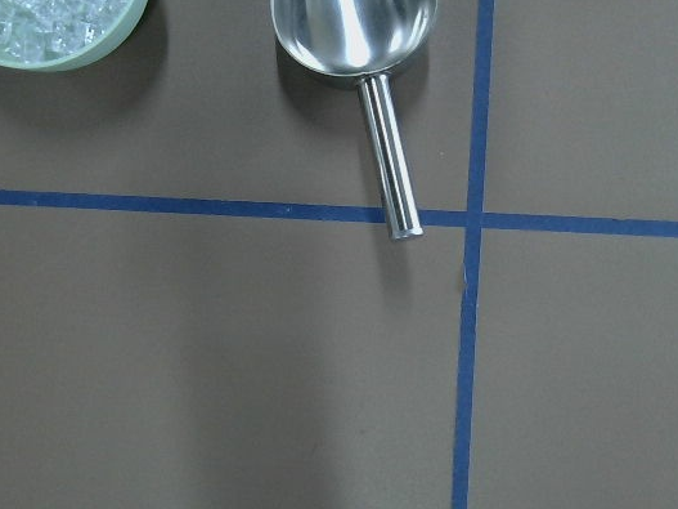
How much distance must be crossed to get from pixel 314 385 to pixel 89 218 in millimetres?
184

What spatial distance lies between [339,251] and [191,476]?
6.82 inches

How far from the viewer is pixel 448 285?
37.8 cm

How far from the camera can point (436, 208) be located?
378 mm

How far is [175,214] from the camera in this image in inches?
15.19

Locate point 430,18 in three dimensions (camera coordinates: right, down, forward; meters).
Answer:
(0.053, -0.136, 0.342)

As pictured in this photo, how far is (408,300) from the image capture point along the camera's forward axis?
0.380 meters

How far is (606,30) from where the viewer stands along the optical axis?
0.373m

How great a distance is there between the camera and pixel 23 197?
0.390 m

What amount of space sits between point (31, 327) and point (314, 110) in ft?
0.771

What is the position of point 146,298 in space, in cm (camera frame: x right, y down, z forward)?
(-12.6, 2.9, 38.7)

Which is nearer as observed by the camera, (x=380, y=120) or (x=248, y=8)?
(x=380, y=120)

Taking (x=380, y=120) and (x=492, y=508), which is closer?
(x=380, y=120)

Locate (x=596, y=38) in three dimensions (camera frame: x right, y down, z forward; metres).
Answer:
(0.161, -0.136, 0.374)

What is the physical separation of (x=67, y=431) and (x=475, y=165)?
1.035 feet

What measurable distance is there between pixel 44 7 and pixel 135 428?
27.0cm

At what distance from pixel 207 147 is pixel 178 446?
195 mm

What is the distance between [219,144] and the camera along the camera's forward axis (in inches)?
15.14

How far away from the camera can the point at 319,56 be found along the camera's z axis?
0.349m

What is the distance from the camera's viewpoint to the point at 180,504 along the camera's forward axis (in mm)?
386
